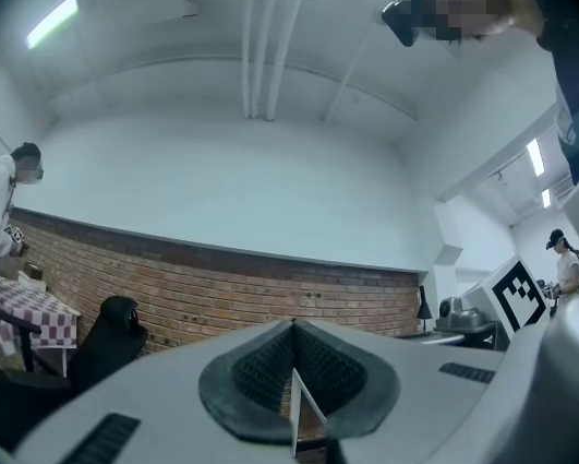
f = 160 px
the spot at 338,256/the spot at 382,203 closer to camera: the spot at 338,256
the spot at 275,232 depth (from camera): 105 cm
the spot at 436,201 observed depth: 132 cm
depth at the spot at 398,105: 143 cm
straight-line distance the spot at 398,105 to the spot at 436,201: 119 cm
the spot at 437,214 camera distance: 124 cm
